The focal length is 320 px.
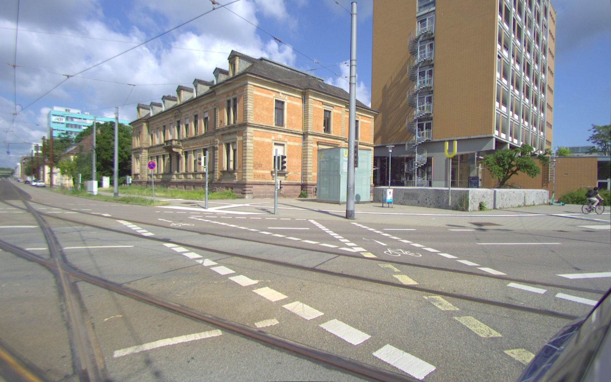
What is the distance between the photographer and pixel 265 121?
2967cm

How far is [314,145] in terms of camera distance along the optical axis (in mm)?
33096

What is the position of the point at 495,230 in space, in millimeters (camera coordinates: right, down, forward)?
(7612, 1623, 12392)

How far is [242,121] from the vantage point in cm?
2883

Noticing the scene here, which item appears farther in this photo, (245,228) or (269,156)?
(269,156)

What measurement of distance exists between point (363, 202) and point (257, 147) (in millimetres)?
11104

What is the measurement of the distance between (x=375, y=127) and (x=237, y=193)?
2971 centimetres

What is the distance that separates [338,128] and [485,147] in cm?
1952

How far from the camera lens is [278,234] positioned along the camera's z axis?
9.26 metres

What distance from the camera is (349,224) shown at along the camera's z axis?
13040 mm

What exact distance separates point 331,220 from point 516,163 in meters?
32.8

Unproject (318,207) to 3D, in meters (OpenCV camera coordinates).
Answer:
(1.07, 1.22, 19.62)

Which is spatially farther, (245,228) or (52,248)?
(245,228)

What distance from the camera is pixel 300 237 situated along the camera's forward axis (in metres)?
8.86

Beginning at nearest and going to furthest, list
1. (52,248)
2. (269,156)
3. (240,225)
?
(52,248) → (240,225) → (269,156)

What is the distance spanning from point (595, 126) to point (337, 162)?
80729 mm

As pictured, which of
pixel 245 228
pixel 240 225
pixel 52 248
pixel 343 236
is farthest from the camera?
pixel 240 225

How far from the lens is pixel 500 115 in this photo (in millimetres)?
40931

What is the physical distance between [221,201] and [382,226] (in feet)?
47.4

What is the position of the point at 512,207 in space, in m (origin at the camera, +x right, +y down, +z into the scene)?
(15.11, 1.35, 22.59)

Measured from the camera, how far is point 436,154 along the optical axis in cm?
4419

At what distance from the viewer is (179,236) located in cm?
850

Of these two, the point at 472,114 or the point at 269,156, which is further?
the point at 472,114
